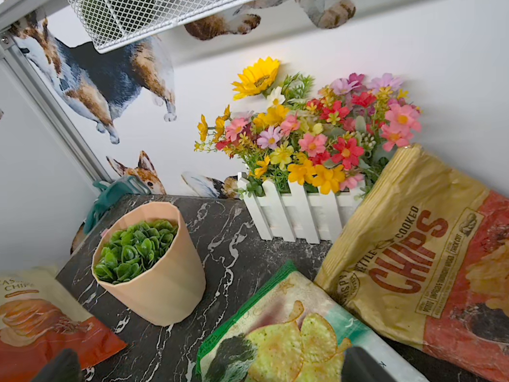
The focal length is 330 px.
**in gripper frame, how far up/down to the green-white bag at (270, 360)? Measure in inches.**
Down by 9.6 inches.

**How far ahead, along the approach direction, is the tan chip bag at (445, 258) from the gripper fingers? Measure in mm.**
Roughly 238 millimetres.

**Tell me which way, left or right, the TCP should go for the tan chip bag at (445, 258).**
Right.

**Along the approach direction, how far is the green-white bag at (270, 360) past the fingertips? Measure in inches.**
Roughly 7.0 inches.

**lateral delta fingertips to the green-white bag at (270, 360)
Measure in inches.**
Right by 2.5 inches.

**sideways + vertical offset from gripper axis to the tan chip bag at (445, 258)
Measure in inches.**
Right by 10.5 inches, down by 6.3 inches.

